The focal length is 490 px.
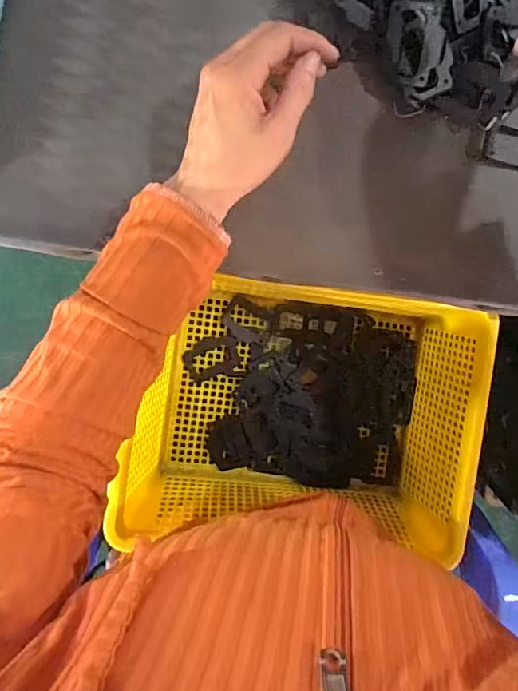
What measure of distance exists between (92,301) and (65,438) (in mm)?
84

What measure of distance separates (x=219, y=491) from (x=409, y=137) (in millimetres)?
363

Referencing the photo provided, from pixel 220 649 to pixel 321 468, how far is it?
0.309 m

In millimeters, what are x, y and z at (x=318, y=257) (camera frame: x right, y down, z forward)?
(46, -68, 364)

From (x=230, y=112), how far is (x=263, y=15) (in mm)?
108

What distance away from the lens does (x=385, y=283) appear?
0.361m

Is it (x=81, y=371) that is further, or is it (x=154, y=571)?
(x=81, y=371)

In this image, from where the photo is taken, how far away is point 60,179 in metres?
0.348

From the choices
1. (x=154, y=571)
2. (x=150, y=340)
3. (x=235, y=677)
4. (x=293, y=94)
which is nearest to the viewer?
(x=235, y=677)

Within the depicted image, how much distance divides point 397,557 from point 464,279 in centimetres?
20.9

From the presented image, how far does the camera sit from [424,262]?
362mm

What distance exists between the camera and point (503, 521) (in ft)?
1.899

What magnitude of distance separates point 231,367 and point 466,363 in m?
0.226

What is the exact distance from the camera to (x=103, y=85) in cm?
32.9

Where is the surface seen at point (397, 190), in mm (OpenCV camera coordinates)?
(104, -117, 351)

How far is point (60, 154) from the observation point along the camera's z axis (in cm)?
34.2

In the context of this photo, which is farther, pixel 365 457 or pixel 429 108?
pixel 365 457

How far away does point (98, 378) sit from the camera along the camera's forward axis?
12.24 inches

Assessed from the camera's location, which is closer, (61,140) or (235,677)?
(235,677)

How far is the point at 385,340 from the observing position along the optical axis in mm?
507

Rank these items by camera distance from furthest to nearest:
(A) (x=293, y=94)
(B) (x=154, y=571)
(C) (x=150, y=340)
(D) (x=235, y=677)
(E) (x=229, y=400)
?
(E) (x=229, y=400) → (C) (x=150, y=340) → (A) (x=293, y=94) → (B) (x=154, y=571) → (D) (x=235, y=677)

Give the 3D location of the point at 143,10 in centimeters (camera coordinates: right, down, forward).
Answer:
(-8.0, -23.2, 32.2)

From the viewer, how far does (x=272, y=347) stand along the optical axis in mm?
499
